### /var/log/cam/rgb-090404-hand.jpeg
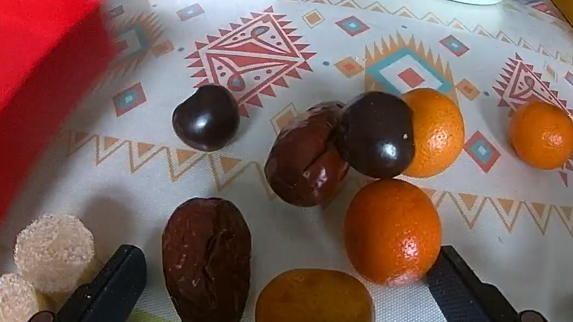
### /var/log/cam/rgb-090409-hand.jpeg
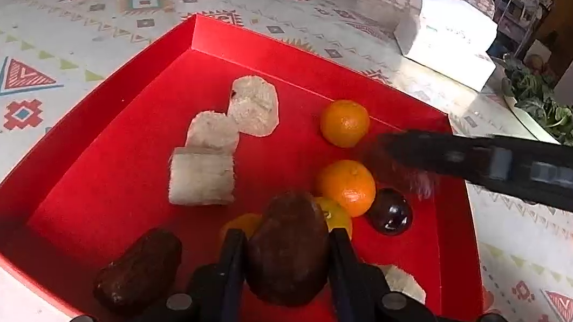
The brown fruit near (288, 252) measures 27 millimetres across.
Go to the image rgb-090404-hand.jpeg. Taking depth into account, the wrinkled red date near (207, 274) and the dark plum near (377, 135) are 64 millimetres apart.
